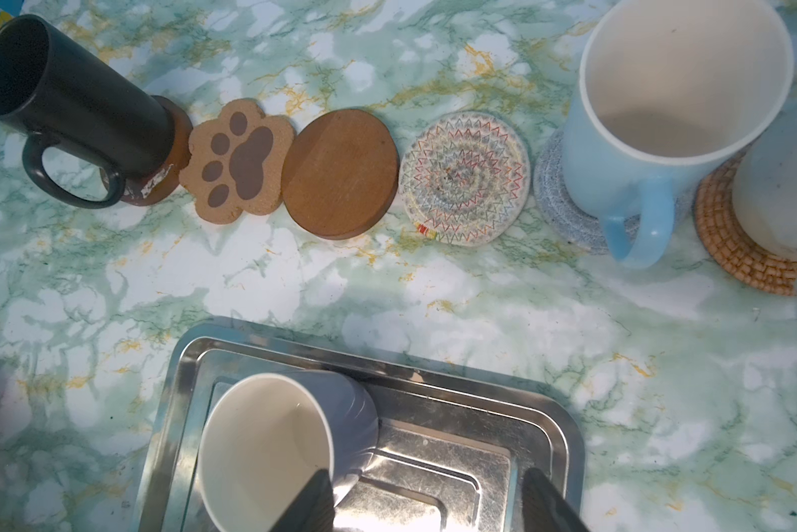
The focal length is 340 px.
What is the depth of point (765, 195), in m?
0.19
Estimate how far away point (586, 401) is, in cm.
23.7
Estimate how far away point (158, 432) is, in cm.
29.5
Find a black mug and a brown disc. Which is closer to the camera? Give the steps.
Black mug: at (45, 86), depth ≈ 24.7 cm
Brown disc: at (340, 173), depth ≈ 29.5 cm
Comparison: 24.7 < 29.5
Closer to the camera: black mug
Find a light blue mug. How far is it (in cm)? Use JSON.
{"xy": [686, 66], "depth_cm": 18.2}
